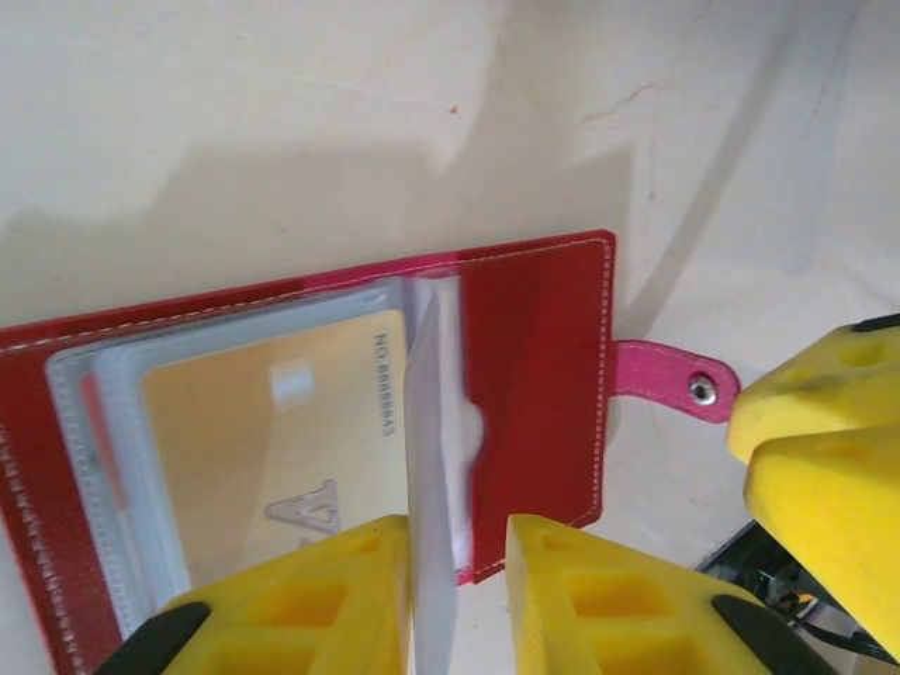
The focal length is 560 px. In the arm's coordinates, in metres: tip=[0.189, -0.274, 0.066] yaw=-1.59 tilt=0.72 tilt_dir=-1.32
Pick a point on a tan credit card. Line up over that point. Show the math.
Tan credit card: at (279, 432)
Spot straight below the gripper: (347, 460)
Offset right in the picture ≈ -0.014 m
Offset up in the picture ≈ 0.011 m
Picture right, in the arm's axes = (cos(yaw), sin(yaw)) = (cos(-1.59), sin(-1.59)) = (-0.019, -1.000)
Picture up, in the arm's axes = (-sin(yaw), cos(yaw)) = (1.000, -0.019)
Move = offset right × picture right + offset up × picture up = -0.014 × (-0.019, -1.000) + 0.011 × (1.000, -0.019) = (0.011, 0.014) m
Goal = tip + move = (0.189, -0.274) + (0.011, 0.014) = (0.200, -0.260) m
Distance to move = √(0.011² + 0.014²) = 0.018 m
Lined up before the move (within 0.02 m)? 0.018 < 0.02, so yes
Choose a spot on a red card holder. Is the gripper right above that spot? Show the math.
Red card holder: at (542, 355)
Spot straight below the gripper: (347, 460)
Offset right in the picture ≈ 0.068 m
Offset up in the picture ≈ 0.008 m
Picture right, in the arm's axes = (cos(yaw), sin(yaw)) = (cos(-1.59), sin(-1.59)) = (-0.019, -1.000)
Picture up, in the arm's axes = (-sin(yaw), cos(yaw)) = (1.000, -0.019)
Move = offset right × picture right + offset up × picture up = 0.068 × (-0.019, -1.000) + 0.008 × (1.000, -0.019) = (0.007, -0.068) m
Goal = tip + move = (0.189, -0.274) + (0.007, -0.068) = (0.196, -0.342) m
Distance to move = √(0.007² + (-0.068)²) = 0.068 m
Lined up (within 0.02 m)? 0.068 ≥ 0.02, so no
